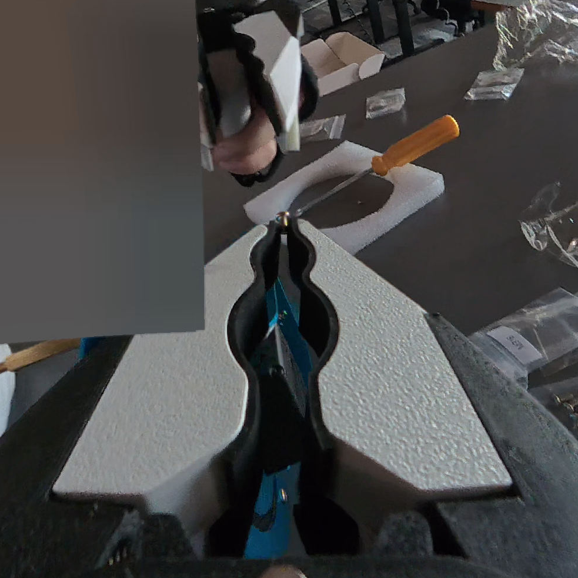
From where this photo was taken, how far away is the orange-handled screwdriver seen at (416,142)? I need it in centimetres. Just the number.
35.7
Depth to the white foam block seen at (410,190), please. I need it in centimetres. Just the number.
34.3
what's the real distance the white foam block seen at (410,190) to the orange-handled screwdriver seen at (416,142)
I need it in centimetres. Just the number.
4.4
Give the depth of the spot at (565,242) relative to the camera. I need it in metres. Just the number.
0.276
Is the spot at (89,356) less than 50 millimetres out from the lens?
No
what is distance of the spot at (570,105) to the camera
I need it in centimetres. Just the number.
37.9
